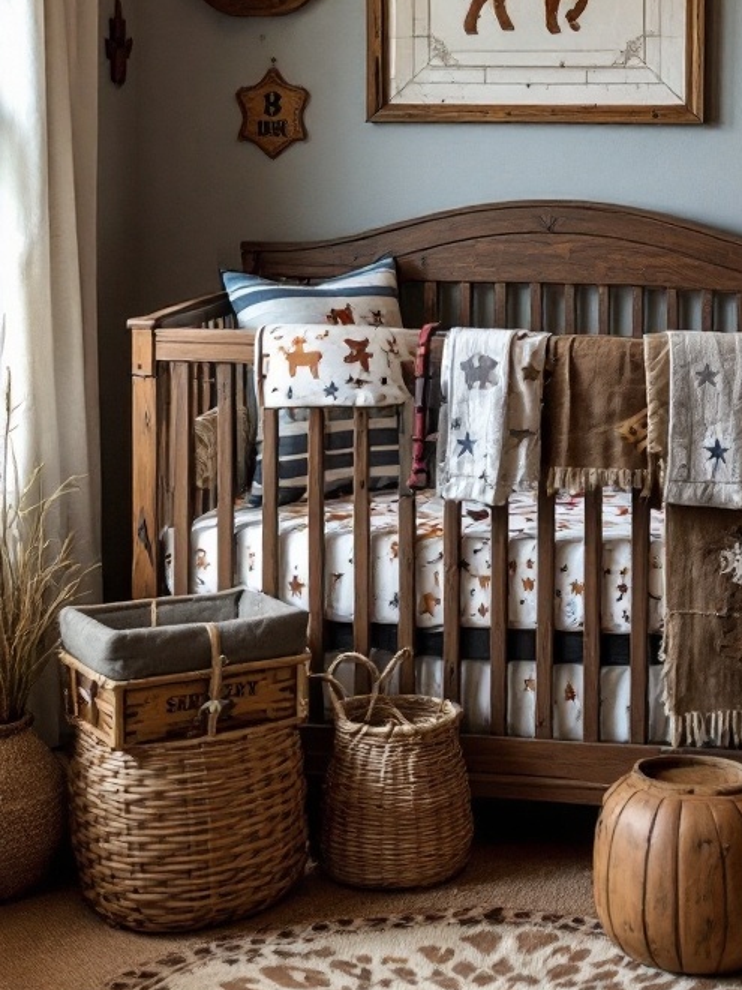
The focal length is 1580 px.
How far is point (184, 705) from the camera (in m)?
2.449
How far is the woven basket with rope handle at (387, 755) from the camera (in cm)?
255.7
